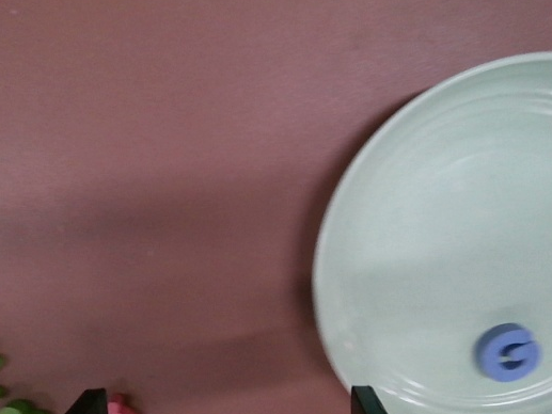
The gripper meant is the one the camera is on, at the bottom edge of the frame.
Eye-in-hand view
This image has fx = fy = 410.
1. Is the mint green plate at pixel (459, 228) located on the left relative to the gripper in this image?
no
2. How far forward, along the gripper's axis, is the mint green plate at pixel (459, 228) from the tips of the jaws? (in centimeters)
6 cm
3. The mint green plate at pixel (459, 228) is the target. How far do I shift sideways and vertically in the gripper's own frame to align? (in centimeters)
right 12 cm and up 6 cm
